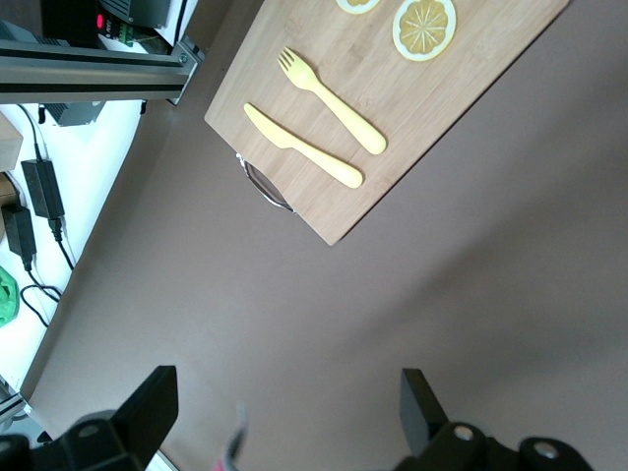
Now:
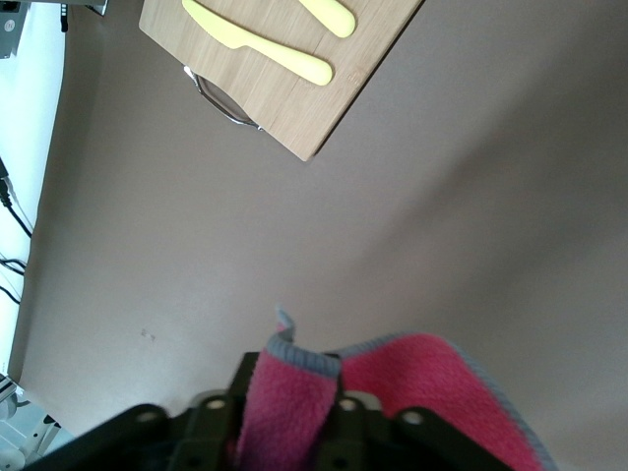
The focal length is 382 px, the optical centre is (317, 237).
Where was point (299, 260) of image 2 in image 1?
[314, 327]
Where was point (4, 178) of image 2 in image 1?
[60, 217]
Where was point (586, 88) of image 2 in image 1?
[574, 222]
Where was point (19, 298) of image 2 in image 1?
[48, 322]
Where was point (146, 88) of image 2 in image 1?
[201, 164]
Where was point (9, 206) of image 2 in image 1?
[59, 241]
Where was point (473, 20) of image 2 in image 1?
[483, 155]
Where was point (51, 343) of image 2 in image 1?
[69, 368]
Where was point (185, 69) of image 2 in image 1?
[237, 156]
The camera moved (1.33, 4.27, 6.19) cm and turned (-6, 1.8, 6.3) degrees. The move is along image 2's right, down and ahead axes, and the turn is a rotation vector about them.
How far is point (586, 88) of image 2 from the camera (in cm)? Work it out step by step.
Same point in image 1: (574, 222)
Lens distortion: small
With the camera's turn undone = (574, 222) rotated by (6, -1.8, -6.3) degrees = (555, 155)
Parallax in y = 155 − 88 = 67 px
Pixels from centre = 155 − 237 = -82 px
Depth = (focal length × move down − pixels from centre × move ahead) / parallax = (382 × 4.27 − (-82) × 6.19) / 67 = (1631.14 − (-507.58)) / 67 = 2138.72 / 67 = 31.9 cm
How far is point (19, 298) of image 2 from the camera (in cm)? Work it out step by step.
Same point in image 1: (48, 322)
Lens distortion: small
With the camera's turn undone = (48, 322) rotated by (6, -1.8, -6.3) degrees = (45, 312)
Parallax in x = 45 − 19 = 26 px
Pixels from centre = 45 − 317 = -272 px
Depth = (focal length × move right − pixels from centre × move ahead) / parallax = (382 × 1.33 − (-272) × 6.19) / 26 = (508.06 − (-1683.68)) / 26 = 2191.74 / 26 = 84.3 cm
